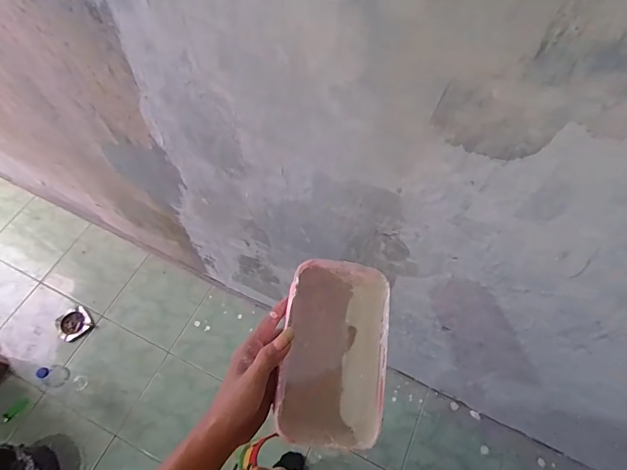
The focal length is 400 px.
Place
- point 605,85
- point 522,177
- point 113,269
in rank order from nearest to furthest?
point 605,85, point 522,177, point 113,269

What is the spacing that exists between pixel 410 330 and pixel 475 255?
0.494m

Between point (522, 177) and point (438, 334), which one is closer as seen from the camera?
point (522, 177)

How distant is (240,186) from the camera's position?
838 millimetres

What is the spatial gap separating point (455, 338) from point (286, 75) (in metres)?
0.770

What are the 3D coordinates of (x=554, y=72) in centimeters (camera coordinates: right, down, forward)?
(22.3, -15.1, 36.8)

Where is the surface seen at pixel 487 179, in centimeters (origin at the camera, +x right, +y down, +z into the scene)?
(22.5, -7.2, 51.3)

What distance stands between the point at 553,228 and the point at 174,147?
711 mm

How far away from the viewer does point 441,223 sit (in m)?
0.627

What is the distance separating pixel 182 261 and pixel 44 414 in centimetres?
65.7

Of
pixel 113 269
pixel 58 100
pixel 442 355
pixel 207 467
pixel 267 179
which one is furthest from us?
pixel 113 269

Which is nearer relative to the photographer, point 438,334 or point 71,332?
point 438,334

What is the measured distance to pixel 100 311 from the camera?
1501 mm

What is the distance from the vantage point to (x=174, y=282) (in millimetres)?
1553

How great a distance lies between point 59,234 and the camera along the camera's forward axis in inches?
69.62

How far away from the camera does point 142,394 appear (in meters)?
1.370

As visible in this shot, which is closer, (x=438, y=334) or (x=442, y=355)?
(x=438, y=334)

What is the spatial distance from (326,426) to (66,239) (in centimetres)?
175.4

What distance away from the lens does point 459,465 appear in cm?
134.7

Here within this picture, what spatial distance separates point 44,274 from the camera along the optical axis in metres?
1.556

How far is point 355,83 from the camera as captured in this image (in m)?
0.487

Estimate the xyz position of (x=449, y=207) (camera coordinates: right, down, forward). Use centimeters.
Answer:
(20.1, -4.0, 58.5)

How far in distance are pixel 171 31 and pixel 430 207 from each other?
456 millimetres
